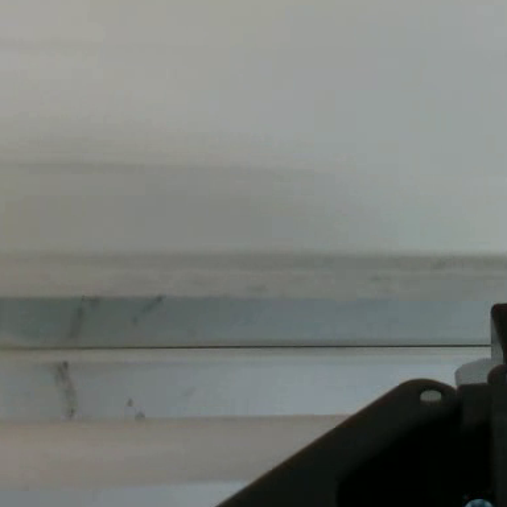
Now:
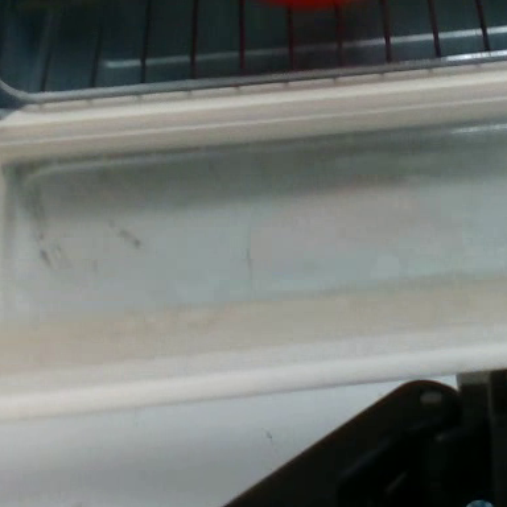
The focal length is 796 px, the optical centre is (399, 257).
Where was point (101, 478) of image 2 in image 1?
out of view
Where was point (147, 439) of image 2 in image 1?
out of view
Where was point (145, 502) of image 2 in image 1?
out of view
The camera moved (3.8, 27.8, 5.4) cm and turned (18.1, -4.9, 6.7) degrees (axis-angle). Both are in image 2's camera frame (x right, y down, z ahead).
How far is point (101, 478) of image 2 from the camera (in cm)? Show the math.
Same point in image 1: out of view, so can't triangulate
Depth ~ 33.6 cm
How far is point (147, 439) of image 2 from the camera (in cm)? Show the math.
Same point in image 1: out of view, so can't triangulate
Depth ~ 34.4 cm
